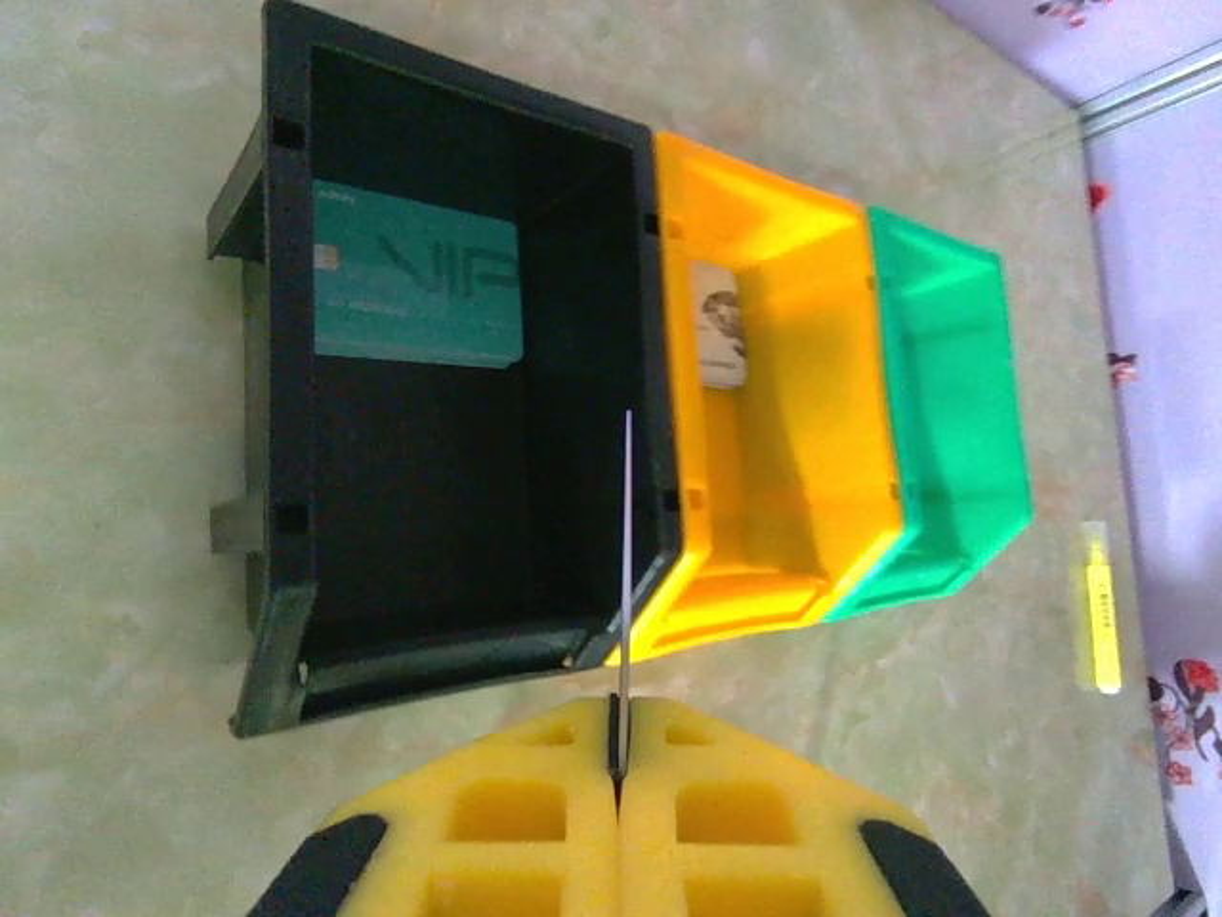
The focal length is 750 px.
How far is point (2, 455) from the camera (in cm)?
19.7
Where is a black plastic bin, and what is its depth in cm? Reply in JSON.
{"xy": [426, 516], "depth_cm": 26.2}
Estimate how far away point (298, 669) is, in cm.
18.8
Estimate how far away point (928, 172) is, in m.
0.519
